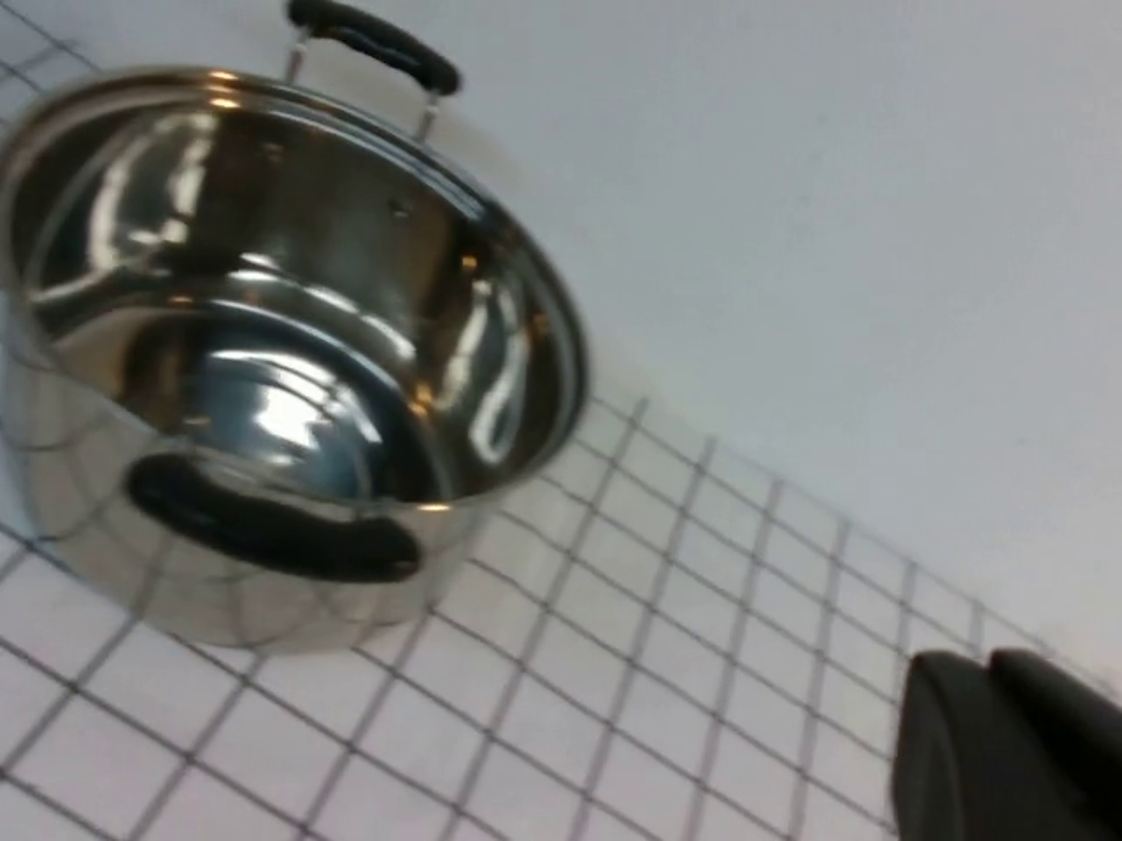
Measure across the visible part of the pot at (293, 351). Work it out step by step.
Physical size: about 23.3 cm
Edges: (167, 68), (384, 625)
Size in the image = sqrt((384 - 167)^2 + (625 - 68)^2) = 598 px
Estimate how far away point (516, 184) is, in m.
0.590
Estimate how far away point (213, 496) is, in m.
0.286
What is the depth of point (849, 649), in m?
0.597
